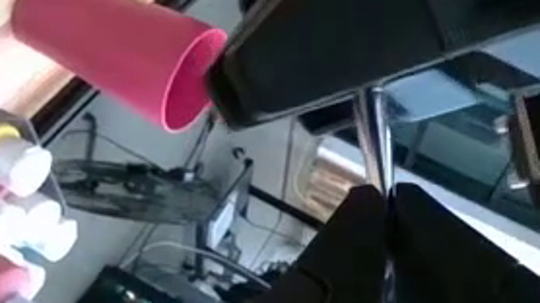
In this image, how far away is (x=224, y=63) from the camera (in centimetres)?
10.8

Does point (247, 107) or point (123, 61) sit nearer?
point (247, 107)

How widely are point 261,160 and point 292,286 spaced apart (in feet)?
13.162

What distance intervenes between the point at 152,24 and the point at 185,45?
0.030 meters

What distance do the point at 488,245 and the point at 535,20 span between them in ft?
0.192

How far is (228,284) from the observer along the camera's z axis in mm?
3641

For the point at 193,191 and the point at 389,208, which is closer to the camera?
the point at 389,208

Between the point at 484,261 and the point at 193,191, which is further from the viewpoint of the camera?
the point at 193,191

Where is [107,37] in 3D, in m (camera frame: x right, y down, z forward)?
(-0.103, -0.074, 0.412)

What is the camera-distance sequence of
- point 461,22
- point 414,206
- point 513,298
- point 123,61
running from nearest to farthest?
1. point 513,298
2. point 414,206
3. point 461,22
4. point 123,61

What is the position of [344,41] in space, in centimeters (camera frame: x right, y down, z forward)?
(1.3, -1.9, 10.9)

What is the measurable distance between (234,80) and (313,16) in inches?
0.70

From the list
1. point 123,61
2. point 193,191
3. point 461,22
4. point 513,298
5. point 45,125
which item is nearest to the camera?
point 513,298

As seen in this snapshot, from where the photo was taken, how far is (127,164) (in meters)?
2.112

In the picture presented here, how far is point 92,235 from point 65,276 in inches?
7.47

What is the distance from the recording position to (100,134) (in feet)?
7.895

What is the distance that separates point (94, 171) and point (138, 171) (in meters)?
0.138

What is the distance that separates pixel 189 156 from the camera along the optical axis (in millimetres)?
3227

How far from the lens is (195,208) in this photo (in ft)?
7.803

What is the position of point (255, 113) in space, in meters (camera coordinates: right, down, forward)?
(-0.002, -0.007, 0.108)

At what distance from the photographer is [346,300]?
6.6cm

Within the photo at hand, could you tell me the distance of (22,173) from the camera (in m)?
0.355

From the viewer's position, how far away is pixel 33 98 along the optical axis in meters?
0.505
